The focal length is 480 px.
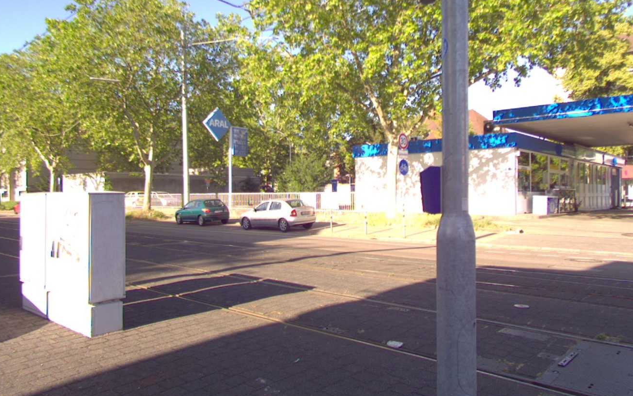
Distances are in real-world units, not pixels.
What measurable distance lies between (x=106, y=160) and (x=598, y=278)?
72182 mm

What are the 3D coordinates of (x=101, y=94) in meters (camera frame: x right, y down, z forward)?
(-14.26, -6.68, 32.19)

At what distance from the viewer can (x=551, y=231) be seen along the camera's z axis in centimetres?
1752

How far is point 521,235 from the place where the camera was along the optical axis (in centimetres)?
1692

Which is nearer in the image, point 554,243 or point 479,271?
point 479,271

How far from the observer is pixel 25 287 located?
24.9 ft

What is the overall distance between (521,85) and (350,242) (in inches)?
417

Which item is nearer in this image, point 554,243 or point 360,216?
point 554,243

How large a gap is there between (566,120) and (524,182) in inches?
132

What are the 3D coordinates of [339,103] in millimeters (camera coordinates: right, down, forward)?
(1078, -4347, 22638)

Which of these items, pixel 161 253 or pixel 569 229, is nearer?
pixel 161 253

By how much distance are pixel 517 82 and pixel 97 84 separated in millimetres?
24196

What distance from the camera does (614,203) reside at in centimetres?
4125

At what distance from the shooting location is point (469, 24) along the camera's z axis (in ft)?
6.12

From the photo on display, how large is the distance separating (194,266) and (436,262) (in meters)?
4.81

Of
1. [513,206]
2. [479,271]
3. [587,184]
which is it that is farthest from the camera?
[587,184]

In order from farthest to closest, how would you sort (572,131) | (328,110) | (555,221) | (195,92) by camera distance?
(195,92)
(572,131)
(328,110)
(555,221)

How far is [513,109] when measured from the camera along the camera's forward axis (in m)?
22.3

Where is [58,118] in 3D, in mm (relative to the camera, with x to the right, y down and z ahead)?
(-18507, -5537, 34903)

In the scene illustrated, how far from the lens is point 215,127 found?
3063 centimetres

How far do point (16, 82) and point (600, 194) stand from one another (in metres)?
45.2

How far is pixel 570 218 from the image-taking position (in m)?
22.3

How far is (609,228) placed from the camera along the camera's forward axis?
17.3 meters
